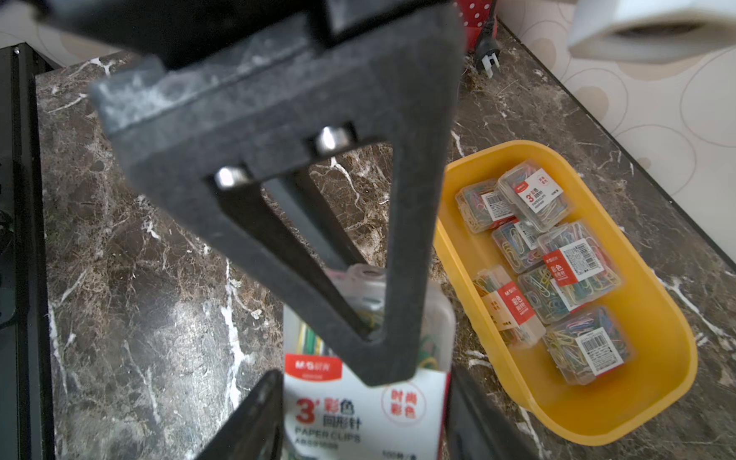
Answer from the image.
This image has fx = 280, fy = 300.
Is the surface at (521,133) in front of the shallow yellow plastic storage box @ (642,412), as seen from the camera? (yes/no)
no
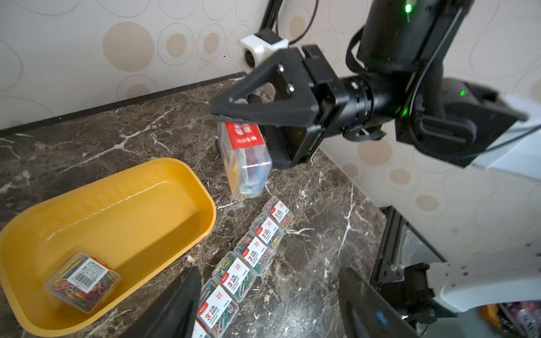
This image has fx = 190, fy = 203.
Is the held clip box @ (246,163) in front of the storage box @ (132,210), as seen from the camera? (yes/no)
yes
